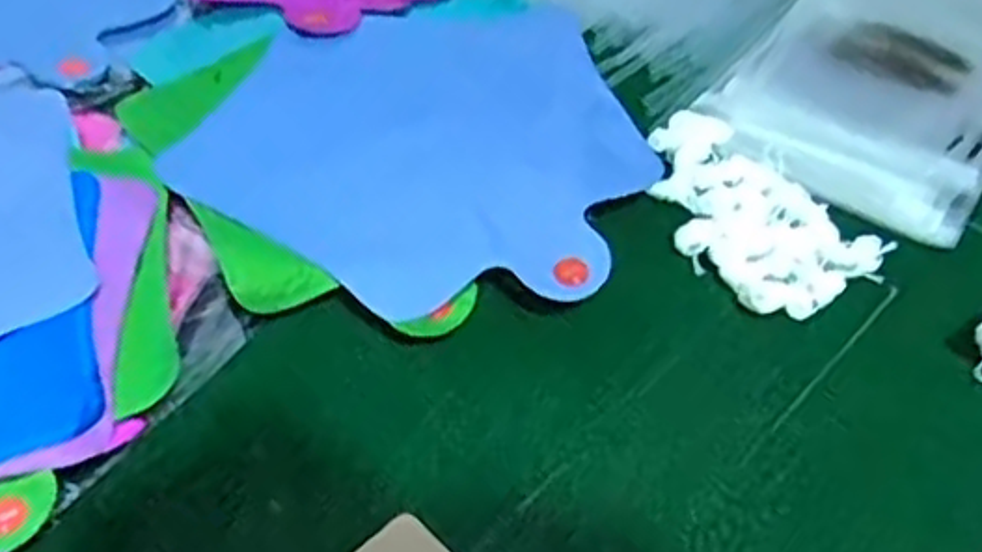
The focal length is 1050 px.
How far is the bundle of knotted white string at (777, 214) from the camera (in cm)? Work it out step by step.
Endpoints: (658, 127), (876, 282)
True size ≈ 13.0 cm
Size in pixels = sqrt((876 - 658)^2 + (282 - 127)^2) = 267 px
Depth = focal length * true size / size in pixels = 1050 * 13.0 / 267 = 51.1 cm
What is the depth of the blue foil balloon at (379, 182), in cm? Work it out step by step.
Endpoints: (168, 185), (637, 128)
True size ≈ 24.0 cm
Size in pixels = sqrt((637 - 168)^2 + (185 - 128)^2) = 472 px
Depth = focal length * true size / size in pixels = 1050 * 24.0 / 472 = 53.4 cm
